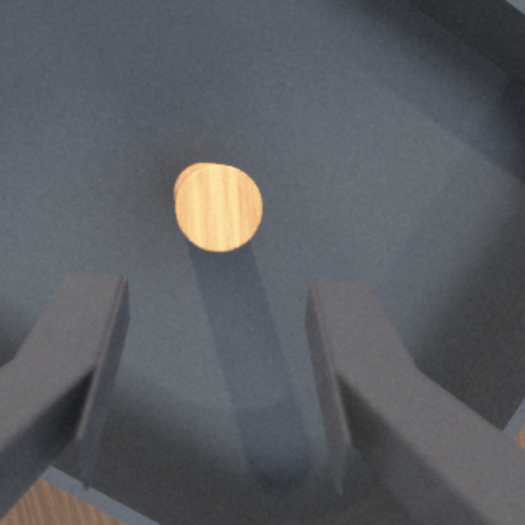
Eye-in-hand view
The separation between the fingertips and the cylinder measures 8.0 cm.
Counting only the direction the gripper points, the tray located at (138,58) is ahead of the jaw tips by 17.0 cm.
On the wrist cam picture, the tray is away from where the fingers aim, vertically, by 0.4 cm up.
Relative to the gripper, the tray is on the left.
